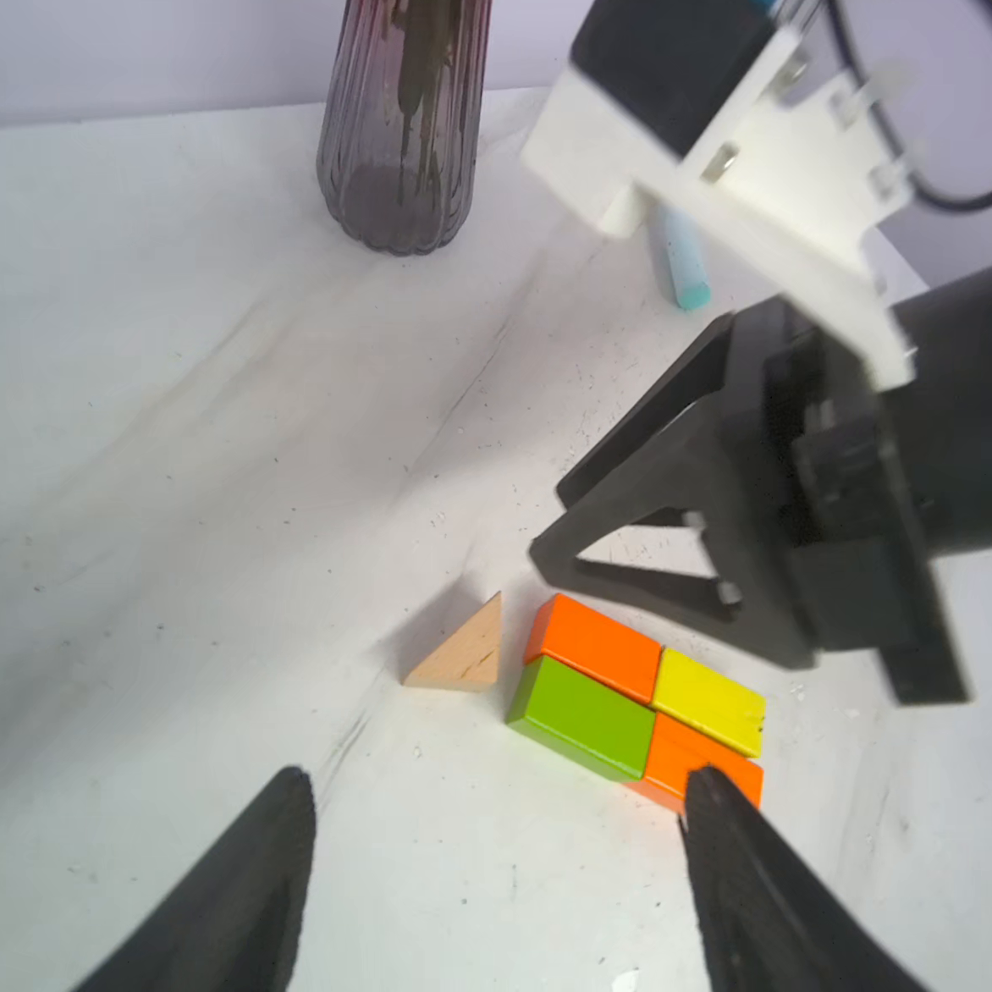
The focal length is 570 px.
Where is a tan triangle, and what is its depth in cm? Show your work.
Location: (461, 665)
Edges: (450, 636), (493, 684)
Apparent size = sqrt((493 - 450)**2 + (684 - 636)**2) = 64 px
True size ~ 2.8 cm
Distance from the camera = focal length * true size / apparent size = 570 * 2.8 / 64 = 24.9 cm
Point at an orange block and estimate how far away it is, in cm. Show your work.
Location: (580, 637)
Edges: (534, 625), (657, 669)
Apparent size = sqrt((657 - 534)**2 + (669 - 625)**2) = 131 px
True size ~ 6.5 cm
Distance from the camera = focal length * true size / apparent size = 570 * 6.5 / 131 = 28.3 cm
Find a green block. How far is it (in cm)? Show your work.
Location: (580, 719)
Edges: (518, 686), (647, 753)
Apparent size = sqrt((647 - 518)**2 + (753 - 686)**2) = 145 px
True size ~ 6.6 cm
Distance from the camera = focal length * true size / apparent size = 570 * 6.6 / 145 = 25.9 cm
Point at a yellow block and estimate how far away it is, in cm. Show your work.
Location: (715, 704)
Edges: (657, 675), (762, 729)
Apparent size = sqrt((762 - 657)**2 + (729 - 675)**2) = 118 px
True size ~ 6.0 cm
Distance from the camera = focal length * true size / apparent size = 570 * 6.0 / 118 = 29.0 cm
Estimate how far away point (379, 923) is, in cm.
23.2
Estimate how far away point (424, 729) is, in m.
0.27
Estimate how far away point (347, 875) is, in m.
0.24
